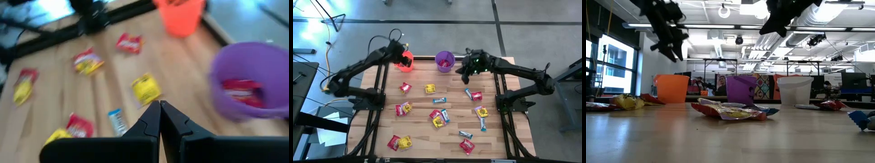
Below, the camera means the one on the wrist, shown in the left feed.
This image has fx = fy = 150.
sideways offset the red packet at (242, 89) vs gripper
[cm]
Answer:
20.1 cm to the right, more or less.
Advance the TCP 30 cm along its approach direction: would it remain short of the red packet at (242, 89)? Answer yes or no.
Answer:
no
